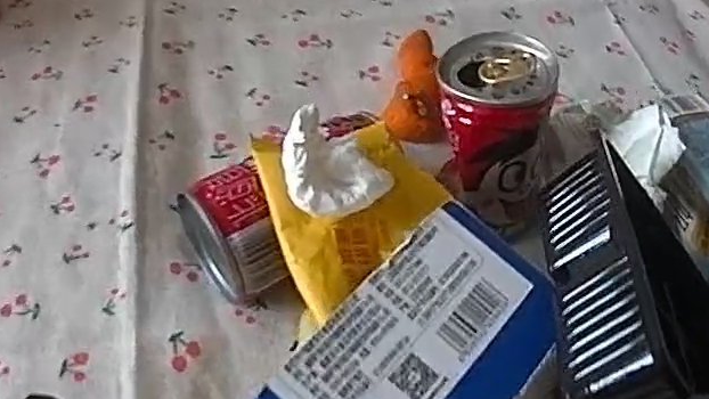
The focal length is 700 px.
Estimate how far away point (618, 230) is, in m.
0.195
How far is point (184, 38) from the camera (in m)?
0.385
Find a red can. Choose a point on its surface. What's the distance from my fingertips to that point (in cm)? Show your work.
Where the fingertips would meet: pixel (368, 390), depth ≈ 13.1 cm
Red can: pixel (497, 78), depth ≈ 26.5 cm
Forward = object depth − fingertip depth = 26.5 − 13.1 = 13.4 cm
Right of the fingertips ≈ 4.9 cm
Down from the fingertips ≈ -8.5 cm
Distance = √(forward² + right² + down²) = √(13.4² + 4.9² + (-8.5)²) = 16.6 cm
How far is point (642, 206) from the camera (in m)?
0.224
